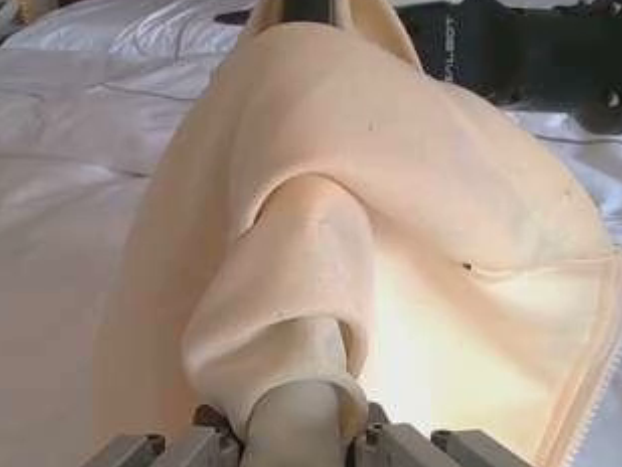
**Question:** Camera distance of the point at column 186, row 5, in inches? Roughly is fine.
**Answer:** approx. 75 in

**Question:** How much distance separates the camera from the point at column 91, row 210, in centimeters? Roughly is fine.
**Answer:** approx. 94 cm

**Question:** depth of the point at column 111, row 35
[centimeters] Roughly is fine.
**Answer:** approx. 184 cm

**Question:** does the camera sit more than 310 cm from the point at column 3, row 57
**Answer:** no

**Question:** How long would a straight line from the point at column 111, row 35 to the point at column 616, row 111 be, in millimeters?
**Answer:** approx. 1642 mm

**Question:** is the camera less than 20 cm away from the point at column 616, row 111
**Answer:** no

